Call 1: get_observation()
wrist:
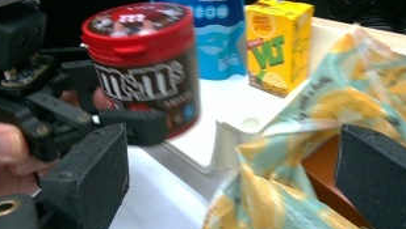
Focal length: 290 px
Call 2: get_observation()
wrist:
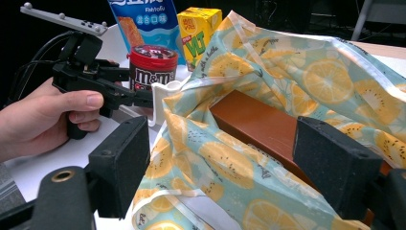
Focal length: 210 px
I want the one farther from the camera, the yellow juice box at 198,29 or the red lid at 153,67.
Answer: the yellow juice box
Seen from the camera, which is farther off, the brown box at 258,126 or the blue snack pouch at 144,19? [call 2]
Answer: the blue snack pouch
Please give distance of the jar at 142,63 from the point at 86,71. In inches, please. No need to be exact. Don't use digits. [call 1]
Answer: three inches
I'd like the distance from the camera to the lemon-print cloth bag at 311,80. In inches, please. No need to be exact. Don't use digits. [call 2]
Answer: nine inches
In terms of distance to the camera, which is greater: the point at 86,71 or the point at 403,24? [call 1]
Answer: the point at 403,24
